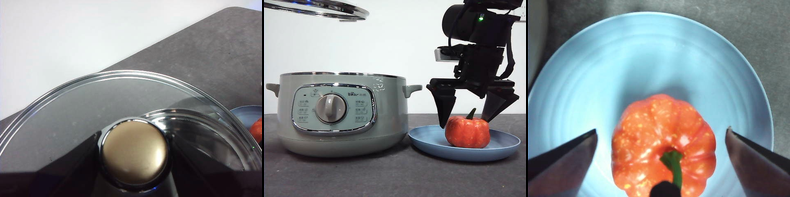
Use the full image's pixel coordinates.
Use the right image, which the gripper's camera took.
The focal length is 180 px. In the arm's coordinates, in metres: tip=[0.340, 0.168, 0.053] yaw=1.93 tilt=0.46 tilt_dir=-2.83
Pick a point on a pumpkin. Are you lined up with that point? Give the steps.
Pumpkin: pixel (663, 145)
Spot straight below the gripper: (662, 133)
Error right in the image ≈ 0.000 m
Error up in the image ≈ -0.005 m
Image right, in the arm's axes = (cos(yaw), sin(yaw)) = (cos(1.93), sin(1.93)) = (-0.352, 0.936)
Image up, in the arm's axes = (-sin(yaw), cos(yaw)) = (-0.936, -0.352)
Move = error right × image right + error up × image up = 0.000 × (-0.352, 0.936) + (-0.005) × (-0.936, -0.352) = (0.005, 0.002) m
Target = tip + move = (0.340, 0.168) + (0.005, 0.002) = (0.345, 0.170) m
Distance to move = √(0.005² + 0.002²) = 0.005 m
Lined up (within 0.02 m)? 0.005 < 0.02, so yes
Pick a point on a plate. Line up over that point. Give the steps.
Plate: pixel (651, 62)
Spot straight below the gripper: (662, 133)
Error right in the image ≈ -0.011 m
Error up in the image ≈ 0.063 m
Image right, in the arm's axes = (cos(yaw), sin(yaw)) = (cos(1.93), sin(1.93)) = (-0.352, 0.936)
Image up, in the arm's axes = (-sin(yaw), cos(yaw)) = (-0.936, -0.352)
Move = error right × image right + error up × image up = -0.011 × (-0.352, 0.936) + 0.063 × (-0.936, -0.352) = (-0.055, -0.032) m
Target = tip + move = (0.340, 0.168) + (-0.055, -0.032) = (0.285, 0.136) m
Distance to move = √((-0.055)² + (-0.032)²) = 0.064 m
Lined up to begin with (within 0.02 m)? 0.064 ≥ 0.02, so no
